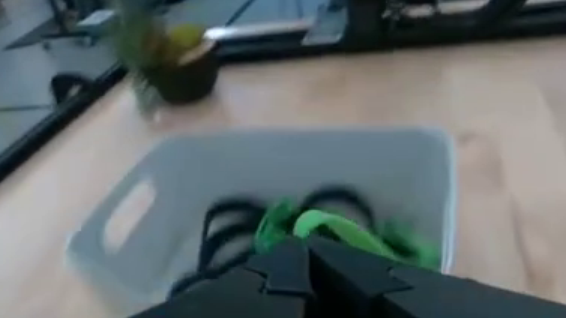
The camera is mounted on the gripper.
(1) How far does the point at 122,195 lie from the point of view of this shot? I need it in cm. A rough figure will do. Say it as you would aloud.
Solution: Thirty centimetres.
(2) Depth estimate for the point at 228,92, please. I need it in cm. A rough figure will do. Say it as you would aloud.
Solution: Sixty centimetres.
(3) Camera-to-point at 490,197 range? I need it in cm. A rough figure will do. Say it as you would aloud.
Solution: Thirty-five centimetres.
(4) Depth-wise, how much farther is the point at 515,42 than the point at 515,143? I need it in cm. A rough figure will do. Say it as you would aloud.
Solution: Seventeen centimetres.
